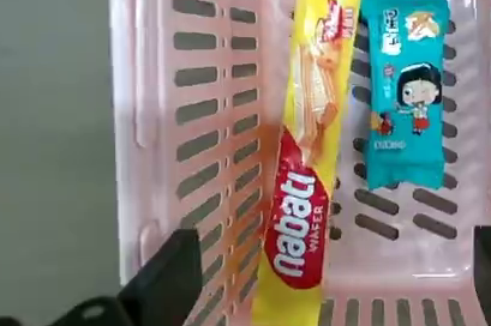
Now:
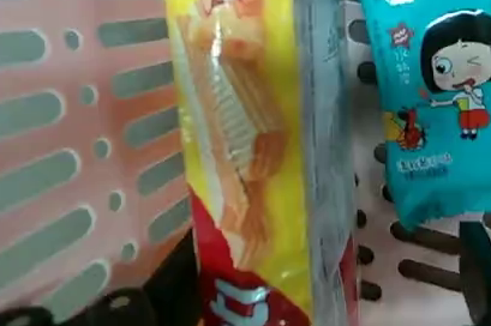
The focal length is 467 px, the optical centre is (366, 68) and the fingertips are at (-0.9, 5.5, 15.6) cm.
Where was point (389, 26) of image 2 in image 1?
[383, 64]
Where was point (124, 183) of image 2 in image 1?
[229, 125]
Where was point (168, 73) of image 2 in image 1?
[253, 69]
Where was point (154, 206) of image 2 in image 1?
[237, 143]
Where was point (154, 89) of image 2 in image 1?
[246, 76]
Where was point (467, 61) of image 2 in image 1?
[422, 91]
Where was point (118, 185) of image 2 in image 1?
[228, 124]
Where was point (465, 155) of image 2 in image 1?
[412, 143]
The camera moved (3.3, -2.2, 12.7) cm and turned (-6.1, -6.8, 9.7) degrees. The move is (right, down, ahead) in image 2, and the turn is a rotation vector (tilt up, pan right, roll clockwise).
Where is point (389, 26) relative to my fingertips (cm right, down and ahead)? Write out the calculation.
Match in image 1: (383, 64)
Lens distortion: small
With the camera's turn undone = (383, 64) rotated by (6.1, 6.8, -9.7) degrees = (434, 6)
Disparity in x = 434 - 389 = 45 px
Pixels from centre = 434 - 366 = 68 px
Depth = (focal length * move right - pixels from centre * move ahead) / disparity = (467 * 3.3 - 68 * 12.7) / 45 = (1541.1 - 863.6) / 45 = 677.5 / 45 = 15.1 cm
Right of the camera = (x - centre x) * depth / focal length = (389 - 366) * 15.1 / 467 = 0.7 cm
Down from the camera = (y - centre y) * depth / focal length = (26 - 68) * 15.1 / 467 = -1.4 cm
From the fingertips = (right, down, depth) - fingertips = (0.7, -1.4, 15.1) - (-0.9, 5.5, 15.6) = (1.6, -6.9, -0.5) cm
Is that point where the fingertips would close? no
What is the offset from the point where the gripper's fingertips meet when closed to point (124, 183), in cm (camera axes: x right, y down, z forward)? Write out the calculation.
Match in image 1: (229, 125)
Lens distortion: small
With the camera's turn undone = (229, 125) rotated by (6.1, 6.8, -9.7) degrees = (295, 91)
Disparity in x = 295 - 124 = 171 px
Pixels from centre = 295 - 366 = -71 px
Depth = (focal length * move right - pixels from centre * move ahead) / disparity = (467 * 3.3 - (-71) * 12.7) / 171 = (1541.1 - (-901.7)) / 171 = 2442.8 / 171 = 14.3 cm
Right of the camera = (x - centre x) * depth / focal length = (124 - 366) * 14.3 / 467 = -7.4 cm
Down from the camera = (y - centre y) * depth / focal length = (183 - 68) * 14.3 / 467 = 3.5 cm
From the fingertips = (right, down, depth) - fingertips = (-7.4, 3.5, 14.3) - (-0.9, 5.5, 15.6) = (-6.5, -2.0, -1.3) cm
Is that point where the fingertips would close? no
